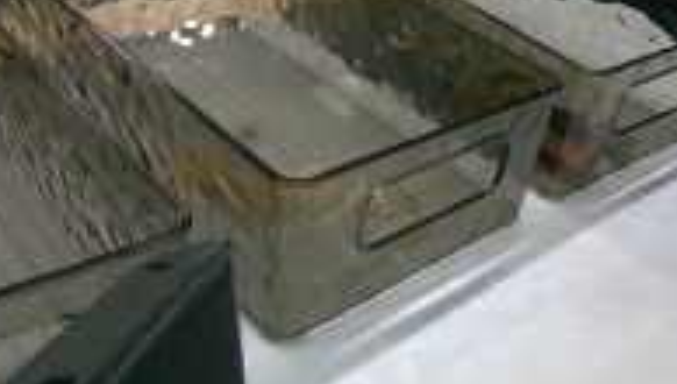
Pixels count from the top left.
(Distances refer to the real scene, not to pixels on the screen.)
[request] Length of the straight line joining the spot at pixel (x=556, y=15) and the spot at pixel (x=151, y=123)? Reply in plain English.
[reply] Straight-line distance, the spot at pixel (x=556, y=15) to the spot at pixel (x=151, y=123): 33.2 cm.
[request] 70 cm: is the spot at pixel (x=511, y=85) farther than that from the camera?
[reply] no
[request] The spot at pixel (x=347, y=315) is how far from the camera? Reply in plain English.
[reply] Seen from the camera, the spot at pixel (x=347, y=315) lies at a depth of 30.7 cm.
